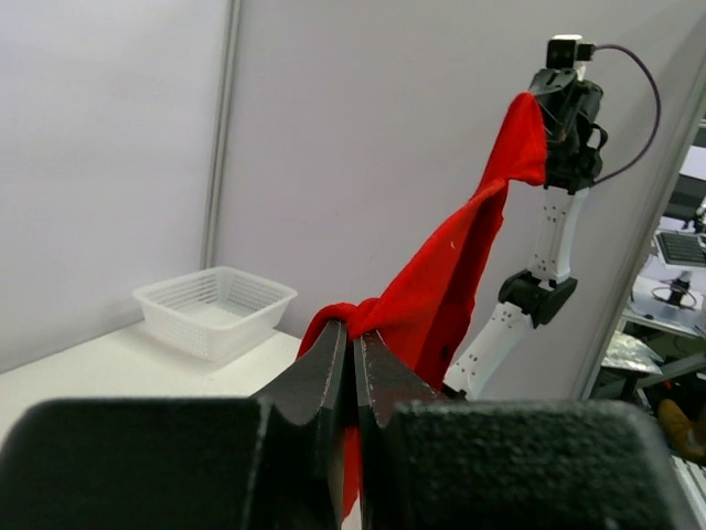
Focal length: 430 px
Straight-line distance, the table @ column 65, row 375 to the basket @ column 215, row 311: 423 millimetres.
The scene depth at point column 491, row 279 is 981 millimetres.
Along the camera's viewing axis, the basket @ column 215, row 311 is 1181 millimetres out.
Of point column 352, row 98 and the table @ column 65, row 375, the one sitting further away is point column 352, row 98.
Point column 439, row 506 has a depth from the camera of 30 millimetres.
